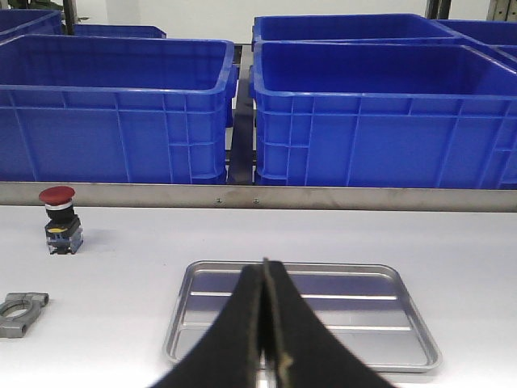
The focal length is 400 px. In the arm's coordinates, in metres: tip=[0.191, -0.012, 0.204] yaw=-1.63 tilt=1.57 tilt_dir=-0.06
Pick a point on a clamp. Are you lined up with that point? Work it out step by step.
Clamp: pixel (13, 326)
Going straight down, the gripper lands: below the picture
Error right in the picture: about -0.218 m
Error up in the picture: about 0.190 m
Picture right, in the arm's axes = (cos(yaw), sin(yaw)) = (cos(-1.63), sin(-1.63)) = (-0.059, -0.998)
Picture up, in the arm's axes = (-sin(yaw), cos(yaw)) = (0.998, -0.059)
Move = error right * picture right + error up * picture up = -0.218 * (-0.059, -0.998) + 0.190 * (0.998, -0.059) = (0.202, 0.206) m
Target = tip + move = (0.191, -0.012) + (0.202, 0.206) = (0.393, 0.194) m
Length of the move = sqrt(0.202^2 + 0.206^2) = 0.289 m
Lined up (within 0.02 m)? 0.289 >= 0.02, so no
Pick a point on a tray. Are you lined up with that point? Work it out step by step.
Tray: pixel (363, 302)
Going straight down, the gripper lands: below the picture
Error right in the picture: about 0.109 m
Error up in the picture: about 0.244 m
Picture right, in the arm's axes = (cos(yaw), sin(yaw)) = (cos(-1.63), sin(-1.63)) = (-0.059, -0.998)
Picture up, in the arm's axes = (-sin(yaw), cos(yaw)) = (0.998, -0.059)
Move = error right * picture right + error up * picture up = 0.109 * (-0.059, -0.998) + 0.244 * (0.998, -0.059) = (0.237, -0.123) m
Target = tip + move = (0.191, -0.012) + (0.237, -0.123) = (0.428, -0.135) m
Length of the move = sqrt(0.237^2 + (-0.123)^2) = 0.267 m
Lined up (within 0.02 m)? 0.267 >= 0.02, so no
